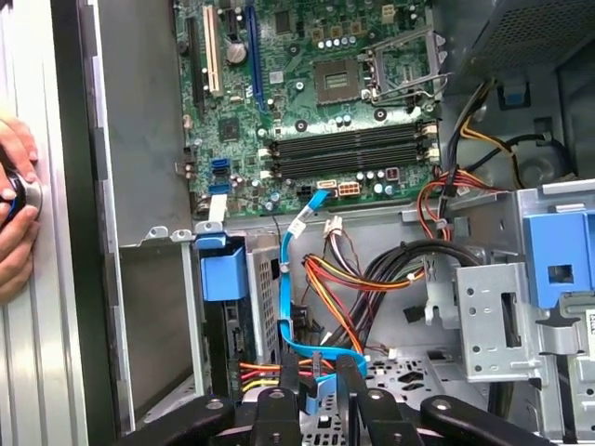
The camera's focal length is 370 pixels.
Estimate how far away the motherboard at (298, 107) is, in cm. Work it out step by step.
True span ≈ 24.6 cm
Edge pixels: (183, 109), (437, 105)
Span in pixels = √((437 − 183)² + (109 − 105)²) = 254 px
Distance from the camera = focal length × true span / span in pixels = 370 × 24.6 / 254 = 35.8 cm
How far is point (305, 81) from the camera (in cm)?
35.2
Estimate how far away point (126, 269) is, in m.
0.260
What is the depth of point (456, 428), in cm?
9.6
